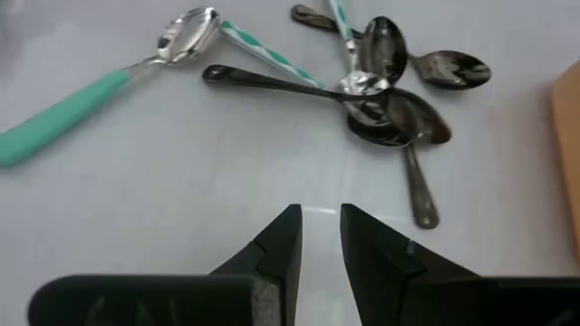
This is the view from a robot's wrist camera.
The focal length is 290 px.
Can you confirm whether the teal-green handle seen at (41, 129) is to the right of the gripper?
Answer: nope
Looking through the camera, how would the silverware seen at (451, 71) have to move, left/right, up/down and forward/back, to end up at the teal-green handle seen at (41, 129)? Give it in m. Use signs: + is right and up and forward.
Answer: -0.300, -0.051, -0.033
